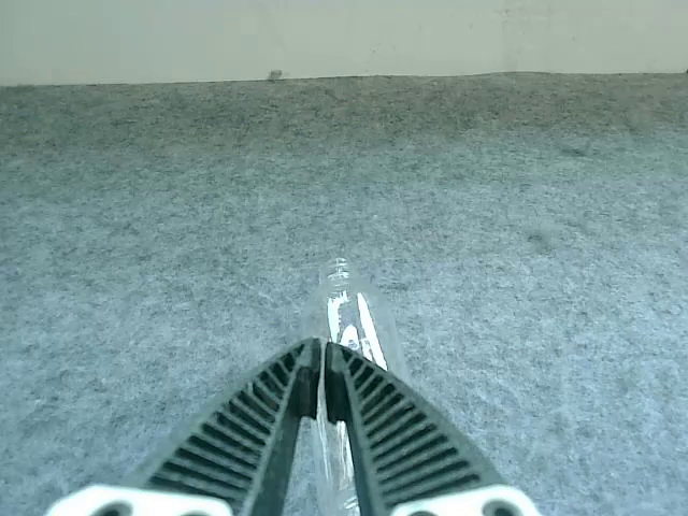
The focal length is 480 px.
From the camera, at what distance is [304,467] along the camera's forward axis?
0.19 meters

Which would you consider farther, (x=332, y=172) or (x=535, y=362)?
(x=332, y=172)

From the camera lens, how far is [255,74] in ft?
1.36

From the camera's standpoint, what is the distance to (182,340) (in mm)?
230

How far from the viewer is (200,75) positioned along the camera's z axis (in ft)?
1.34

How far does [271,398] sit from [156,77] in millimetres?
387

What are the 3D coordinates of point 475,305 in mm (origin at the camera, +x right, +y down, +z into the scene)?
(61, 25, 250)

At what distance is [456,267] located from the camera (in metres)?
0.27

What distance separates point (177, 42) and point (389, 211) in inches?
9.28

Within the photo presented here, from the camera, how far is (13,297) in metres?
0.24

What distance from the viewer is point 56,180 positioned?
313 millimetres

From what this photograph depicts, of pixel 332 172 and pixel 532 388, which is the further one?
pixel 332 172

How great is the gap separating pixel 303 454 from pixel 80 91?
0.35 metres

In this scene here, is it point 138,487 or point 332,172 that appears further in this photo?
point 332,172

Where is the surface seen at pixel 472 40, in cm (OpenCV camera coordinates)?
(9.8, -18.4, 41.0)

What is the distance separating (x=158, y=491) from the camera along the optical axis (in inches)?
2.97

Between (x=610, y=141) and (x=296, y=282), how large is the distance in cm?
26.3

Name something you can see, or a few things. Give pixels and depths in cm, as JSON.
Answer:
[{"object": "grey carpet", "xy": [538, 214], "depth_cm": 30.2}]
